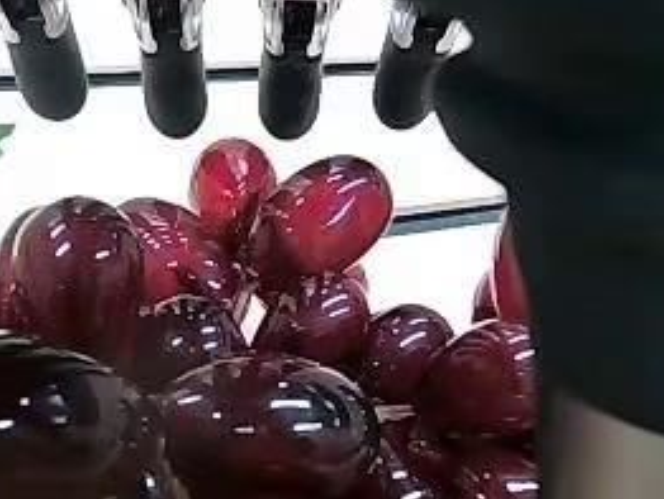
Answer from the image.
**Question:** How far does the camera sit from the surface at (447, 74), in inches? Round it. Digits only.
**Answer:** 3

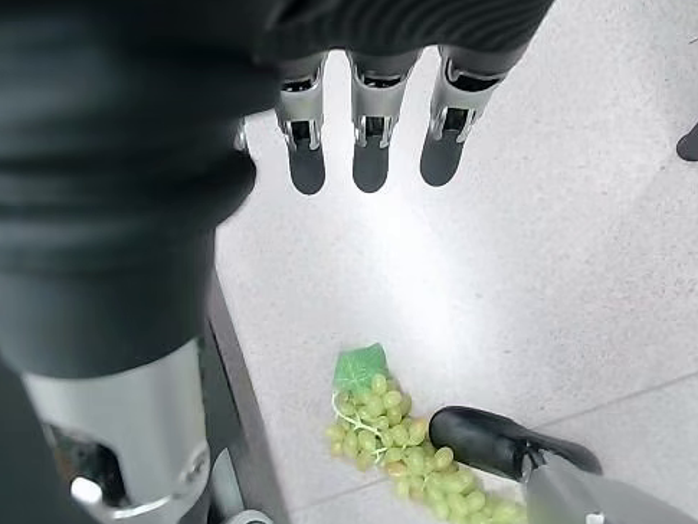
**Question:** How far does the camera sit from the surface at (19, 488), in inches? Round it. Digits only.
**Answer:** 12

